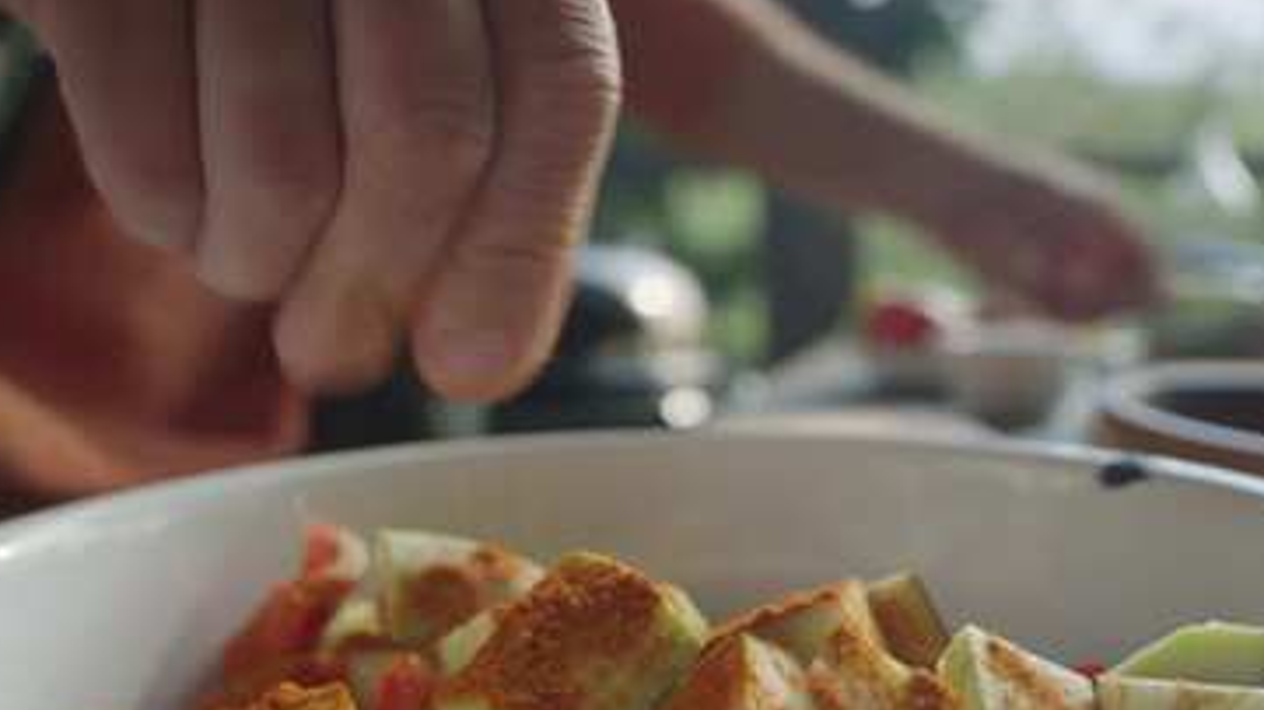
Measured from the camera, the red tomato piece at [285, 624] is 43.5 centimetres away.
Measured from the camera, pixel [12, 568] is 38.5 centimetres away.
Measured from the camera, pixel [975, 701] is 36.0 centimetres away.
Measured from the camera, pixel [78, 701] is 40.0 centimetres away.
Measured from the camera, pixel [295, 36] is 37.6 centimetres away.
